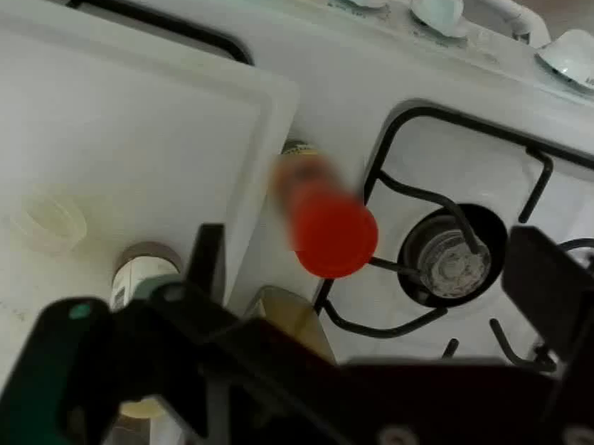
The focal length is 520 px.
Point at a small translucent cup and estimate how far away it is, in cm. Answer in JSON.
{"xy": [50, 223], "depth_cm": 31.7}
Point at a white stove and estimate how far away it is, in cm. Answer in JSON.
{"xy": [331, 94], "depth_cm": 34.3}
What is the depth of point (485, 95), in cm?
36.3
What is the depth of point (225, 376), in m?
0.091
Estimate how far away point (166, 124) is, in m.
0.309
